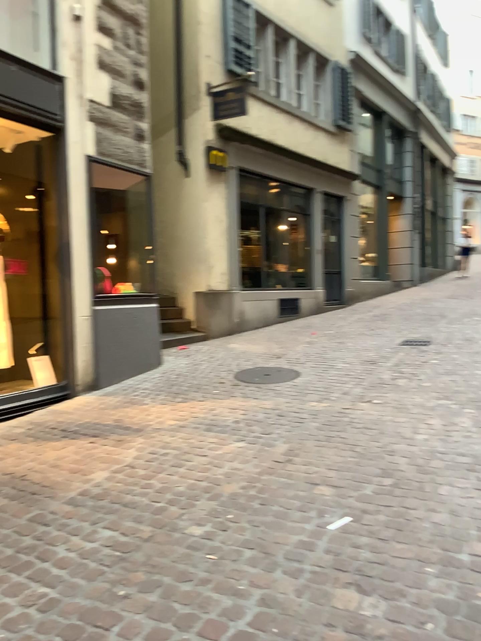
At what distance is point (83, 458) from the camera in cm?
355

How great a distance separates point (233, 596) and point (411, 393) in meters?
2.91

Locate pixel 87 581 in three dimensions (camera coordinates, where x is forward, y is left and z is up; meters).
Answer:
(2.21, 0.63, -1.11)

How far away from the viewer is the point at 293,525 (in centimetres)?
251

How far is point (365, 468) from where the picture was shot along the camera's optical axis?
3.09 m

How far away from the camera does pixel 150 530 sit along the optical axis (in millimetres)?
2564

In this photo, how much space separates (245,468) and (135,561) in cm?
105

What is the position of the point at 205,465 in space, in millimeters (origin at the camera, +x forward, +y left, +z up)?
(3312, 212, -950)

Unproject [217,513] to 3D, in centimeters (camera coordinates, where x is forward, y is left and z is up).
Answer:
(269, 11, -101)

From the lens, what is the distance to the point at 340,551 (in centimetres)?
227

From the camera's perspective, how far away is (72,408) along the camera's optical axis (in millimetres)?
4770

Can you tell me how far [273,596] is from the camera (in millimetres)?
2016

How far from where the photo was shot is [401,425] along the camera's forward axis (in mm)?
3738

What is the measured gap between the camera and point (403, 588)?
1.99 m

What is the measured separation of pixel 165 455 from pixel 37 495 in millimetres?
825

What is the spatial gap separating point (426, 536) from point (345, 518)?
376mm
